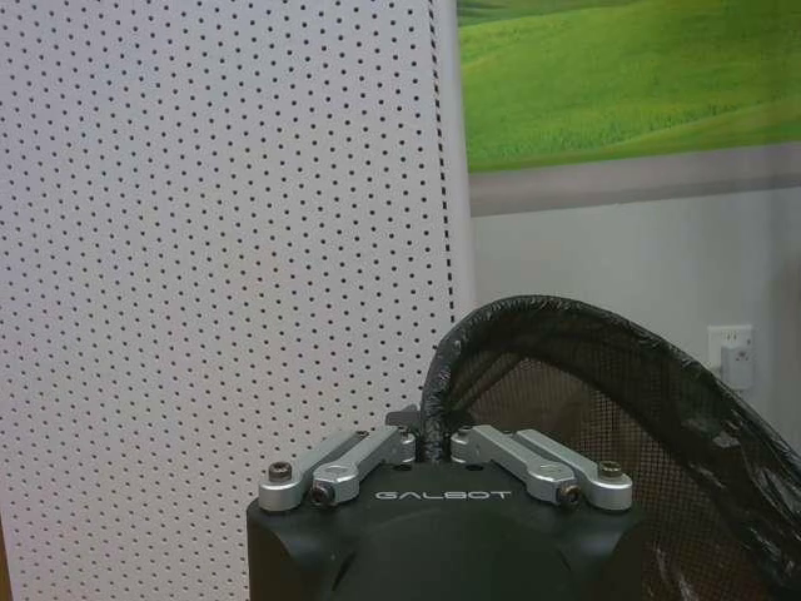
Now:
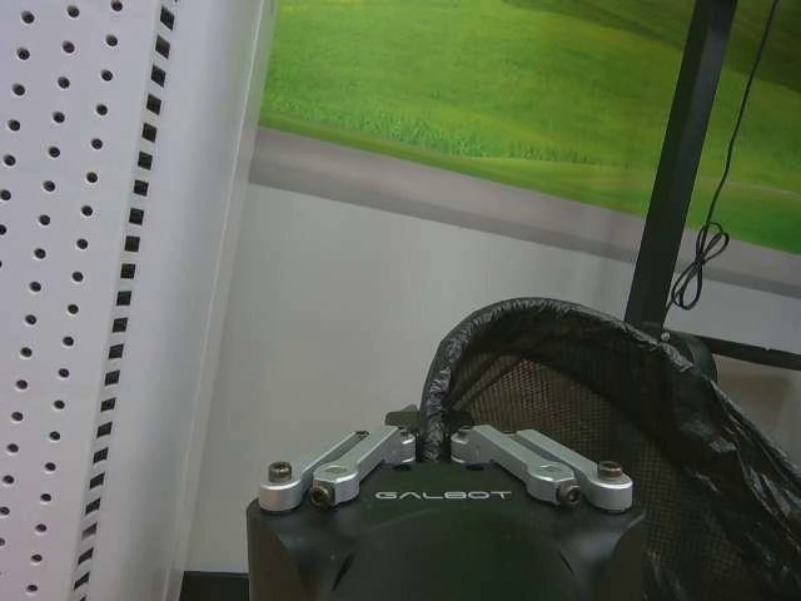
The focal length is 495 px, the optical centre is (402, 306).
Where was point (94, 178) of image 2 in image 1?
[428, 249]
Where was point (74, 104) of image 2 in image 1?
[414, 216]
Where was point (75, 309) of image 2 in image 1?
[433, 315]
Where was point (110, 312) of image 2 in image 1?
[450, 313]
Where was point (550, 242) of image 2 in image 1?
[708, 192]
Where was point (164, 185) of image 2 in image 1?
[459, 242]
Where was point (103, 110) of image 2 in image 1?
[425, 215]
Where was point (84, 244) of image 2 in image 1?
[430, 282]
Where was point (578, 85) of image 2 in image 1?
[701, 47]
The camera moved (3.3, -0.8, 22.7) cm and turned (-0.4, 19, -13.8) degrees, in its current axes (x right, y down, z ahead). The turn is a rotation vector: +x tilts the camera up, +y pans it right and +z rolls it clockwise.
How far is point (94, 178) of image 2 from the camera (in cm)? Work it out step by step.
In image 1: (428, 249)
Lens distortion: small
Without the rotation = (428, 249) rotated by (0.4, -19, 13.8) degrees = (276, 231)
Shift in x = 276 - 94 = 182 px
Pixels from centre = 276 - 402 = -126 px
Depth = (focal length * move right - pixels from centre * move ahead) / shift = (495 * 3.3 - (-126) * 22.7) / 182 = (1633.5 - (-2860.2)) / 182 = 4493.7 / 182 = 24.7 cm
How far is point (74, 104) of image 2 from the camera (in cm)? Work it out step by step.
In image 1: (414, 216)
Lens distortion: small
Without the rotation = (414, 216) rotated by (0.4, -19, 13.8) degrees = (270, 194)
Shift in x = 270 - 74 = 196 px
Pixels from centre = 270 - 402 = -132 px
Depth = (focal length * move right - pixels from centre * move ahead) / shift = (495 * 3.3 - (-132) * 22.7) / 196 = (1633.5 - (-2996.4)) / 196 = 4629.9 / 196 = 23.6 cm
